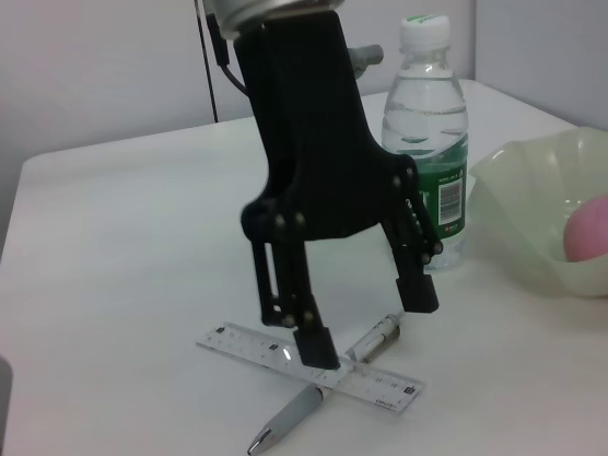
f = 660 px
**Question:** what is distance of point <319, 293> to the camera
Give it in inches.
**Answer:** 18.8 inches, roughly.

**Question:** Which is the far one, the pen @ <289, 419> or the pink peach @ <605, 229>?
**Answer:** The pink peach is the farther one.

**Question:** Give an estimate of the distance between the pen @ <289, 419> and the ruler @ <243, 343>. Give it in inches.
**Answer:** Estimated: 3.3 inches.

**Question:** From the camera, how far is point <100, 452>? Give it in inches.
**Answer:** About 14.1 inches from the camera.

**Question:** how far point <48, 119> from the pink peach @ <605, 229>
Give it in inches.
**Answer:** Looks like 25.0 inches.

